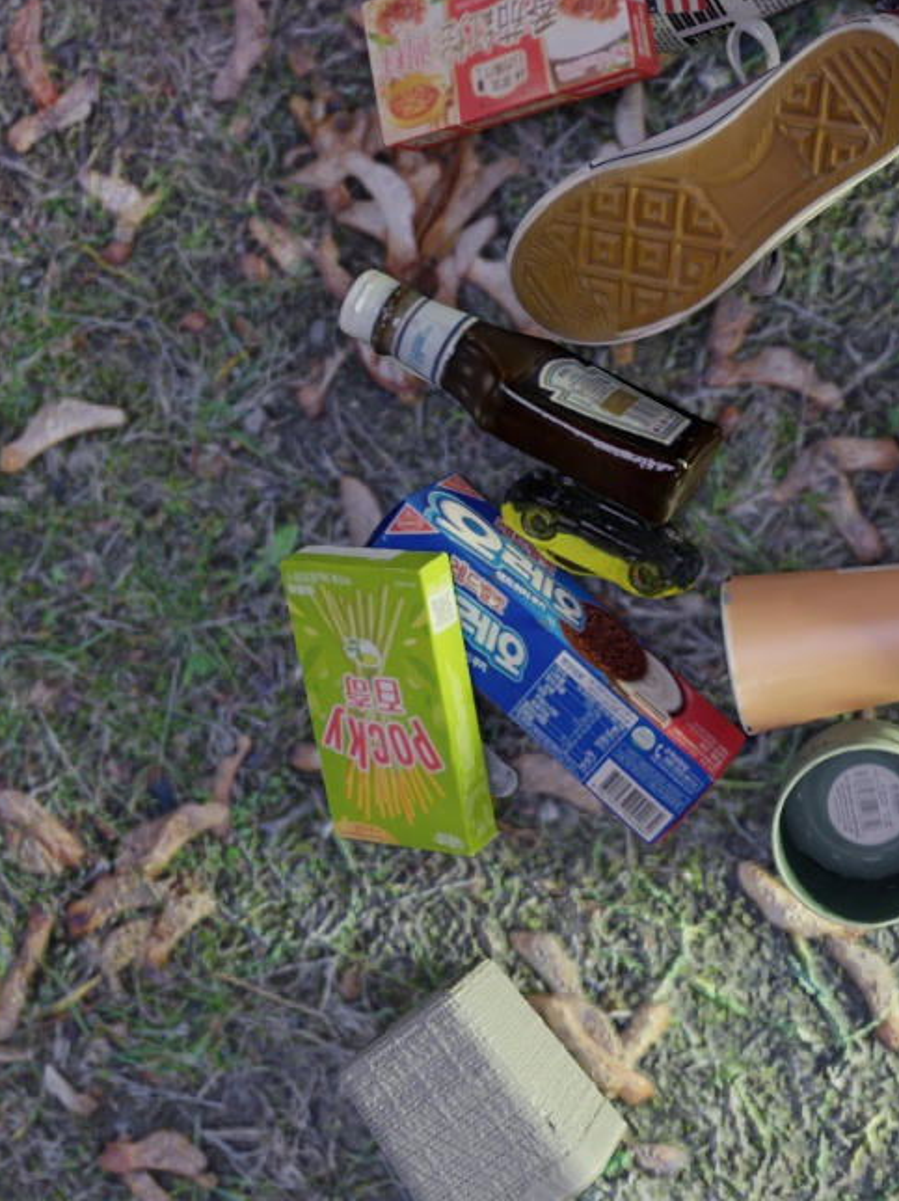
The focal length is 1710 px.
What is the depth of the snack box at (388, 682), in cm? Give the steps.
Endpoints: (361, 547), (415, 848)
Real span ≈ 15.2 cm
Span in the image = √((415 − 361)² + (848 − 547)²) = 306 px
Distance = focal length × real span / span in the image = 1710 × 15.2 / 306 = 84.9 cm
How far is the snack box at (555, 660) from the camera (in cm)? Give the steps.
Endpoints: (389, 511), (703, 795)
Real span ≈ 21.0 cm
Span in the image = √((703 − 389)² + (795 − 511)²) = 423 px
Distance = focal length × real span / span in the image = 1710 × 21.0 / 423 = 84.9 cm
